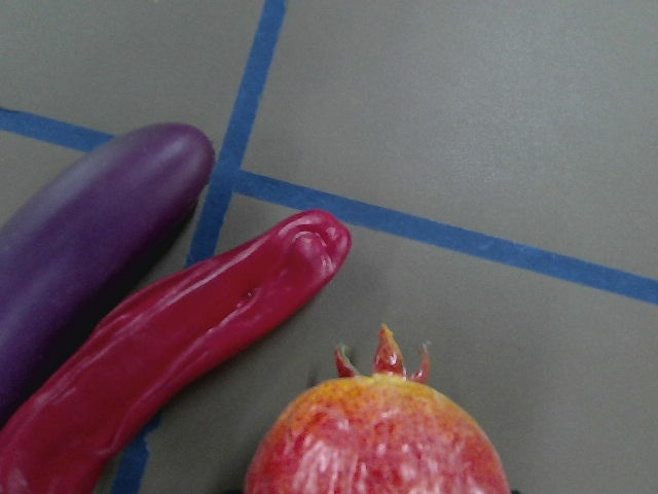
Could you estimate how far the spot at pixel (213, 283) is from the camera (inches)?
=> Somewhere near 6.2 in.
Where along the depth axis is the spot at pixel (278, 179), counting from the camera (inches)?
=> It's 7.7 in away.
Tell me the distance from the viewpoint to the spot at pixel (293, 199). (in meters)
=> About 0.195 m.
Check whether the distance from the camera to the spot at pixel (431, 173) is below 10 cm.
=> no
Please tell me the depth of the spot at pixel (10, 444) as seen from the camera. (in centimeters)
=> 13.8 cm or so.
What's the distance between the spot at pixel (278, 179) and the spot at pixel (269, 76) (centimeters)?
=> It's about 4.6 cm.
